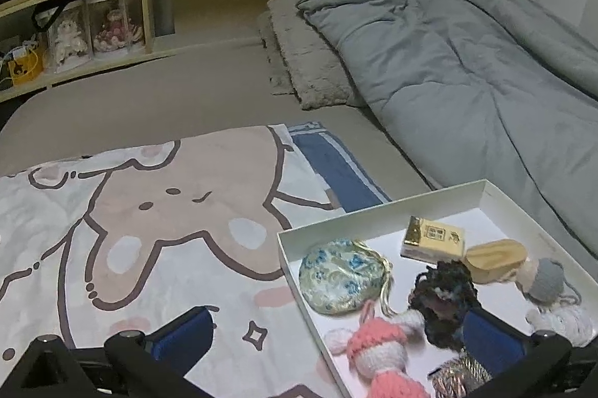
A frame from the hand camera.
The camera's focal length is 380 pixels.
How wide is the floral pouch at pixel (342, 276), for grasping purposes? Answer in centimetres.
10

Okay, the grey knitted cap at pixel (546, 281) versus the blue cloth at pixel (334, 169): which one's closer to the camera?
grey knitted cap

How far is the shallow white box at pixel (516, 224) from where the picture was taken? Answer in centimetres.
48

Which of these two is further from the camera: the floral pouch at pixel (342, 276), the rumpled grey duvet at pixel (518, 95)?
rumpled grey duvet

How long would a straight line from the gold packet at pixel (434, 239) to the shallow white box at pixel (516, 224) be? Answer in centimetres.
13

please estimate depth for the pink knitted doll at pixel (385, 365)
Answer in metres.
0.31

